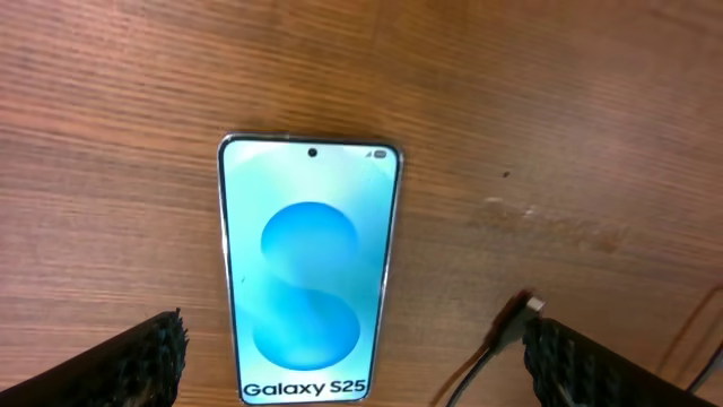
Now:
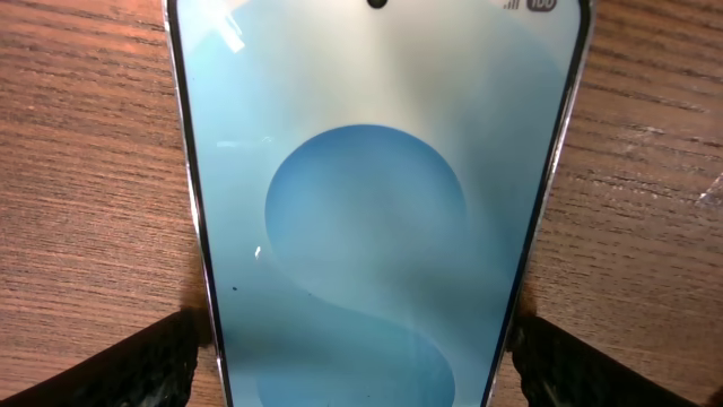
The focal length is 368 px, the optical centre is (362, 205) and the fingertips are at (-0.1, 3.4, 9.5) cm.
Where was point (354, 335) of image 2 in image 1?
[302, 302]
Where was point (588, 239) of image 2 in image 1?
[419, 246]
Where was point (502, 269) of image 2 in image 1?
[376, 263]
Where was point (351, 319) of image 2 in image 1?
[300, 294]
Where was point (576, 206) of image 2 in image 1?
[411, 231]
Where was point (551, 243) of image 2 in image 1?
[402, 249]
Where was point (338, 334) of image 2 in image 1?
[293, 302]
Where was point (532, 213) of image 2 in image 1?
[388, 236]
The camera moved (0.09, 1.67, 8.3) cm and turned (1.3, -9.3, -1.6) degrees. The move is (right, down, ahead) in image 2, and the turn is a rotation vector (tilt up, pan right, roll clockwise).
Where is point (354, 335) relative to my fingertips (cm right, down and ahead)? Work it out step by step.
In image 1: (302, 302)
Lens distortion: small
Without the rotation = (302, 302) rotated by (-1.3, 9.3, 1.6) degrees = (359, 309)
Shift in y = 309 - 335 = -26 px
Pixels from centre = 309 - 205 = 104 px
Depth = (focal length * move down - pixels from centre * move ahead) / shift = (368 * 1.67 - 104 * 8.3) / (-26) = (614.56 - 863.2) / (-26) = -248.64 / (-26) = 9.6 cm
Right of the camera = (x - centre x) * depth / focal length = (354 - 362) * 9.6 / 368 = -0.2 cm
Down from the camera = (y - centre y) * depth / focal length = (335 - 205) * 9.6 / 368 = 3.4 cm
Offset = (right, down, depth) - fingertips = (-0.2, 3.4, 9.6) - (-0.1, 3.4, 9.5) = (-0.1, 0.0, 0.1) cm
Is that point where the fingertips would close? yes
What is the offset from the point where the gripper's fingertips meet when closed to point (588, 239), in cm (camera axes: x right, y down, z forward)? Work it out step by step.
In image 1: (419, 246)
Lens distortion: small
Without the rotation = (419, 246) rotated by (-1.3, 9.3, 1.6) degrees = (481, 259)
Shift in x = 481 - 588 = -107 px
Pixels from centre = 481 - 362 = 119 px
Depth = (focal length * move right - pixels from centre * move ahead) / shift = (368 * 0.09 - 119 * 8.3) / (-107) = (33.12 - 987.7) / (-107) = -954.58 / (-107) = 8.9 cm
Right of the camera = (x - centre x) * depth / focal length = (588 - 362) * 8.9 / 368 = 5.5 cm
Down from the camera = (y - centre y) * depth / focal length = (239 - 205) * 8.9 / 368 = 0.8 cm
Offset = (right, down, depth) - fingertips = (5.5, 0.8, 8.9) - (-0.1, 3.4, 9.5) = (5.6, -2.6, -0.6) cm
Is that point where the fingertips would close? no
